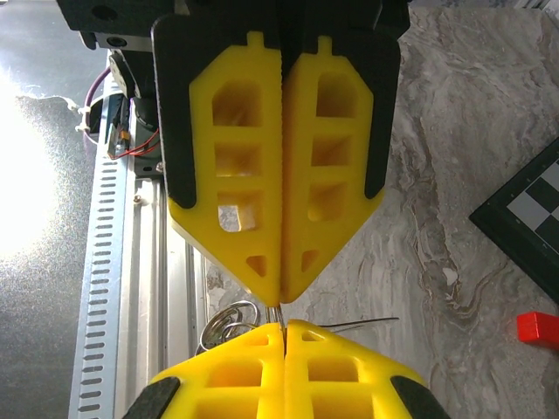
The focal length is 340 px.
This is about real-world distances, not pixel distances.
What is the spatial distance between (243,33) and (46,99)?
1.689 feet

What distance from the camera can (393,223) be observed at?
437mm

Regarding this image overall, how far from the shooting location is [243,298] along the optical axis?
0.373 m

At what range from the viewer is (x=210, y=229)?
7.7 cm

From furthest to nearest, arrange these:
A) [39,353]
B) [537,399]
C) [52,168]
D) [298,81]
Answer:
[52,168] > [537,399] > [39,353] > [298,81]

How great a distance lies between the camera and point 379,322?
0.379 m

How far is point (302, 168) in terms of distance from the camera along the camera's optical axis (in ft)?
0.261

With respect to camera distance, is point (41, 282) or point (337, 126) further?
point (41, 282)

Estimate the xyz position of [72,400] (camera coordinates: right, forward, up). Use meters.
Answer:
(-0.195, 0.317, -0.179)

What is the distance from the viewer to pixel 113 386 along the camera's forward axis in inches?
12.79

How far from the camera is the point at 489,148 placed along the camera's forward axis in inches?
20.17

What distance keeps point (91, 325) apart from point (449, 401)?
1.241 feet

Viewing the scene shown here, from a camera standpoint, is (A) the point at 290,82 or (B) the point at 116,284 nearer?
(A) the point at 290,82

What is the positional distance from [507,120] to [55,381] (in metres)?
0.693

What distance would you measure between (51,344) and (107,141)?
246 mm

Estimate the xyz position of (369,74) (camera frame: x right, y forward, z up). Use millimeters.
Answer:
(21, 80, 32)

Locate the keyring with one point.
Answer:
[229,321]

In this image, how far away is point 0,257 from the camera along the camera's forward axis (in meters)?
0.367
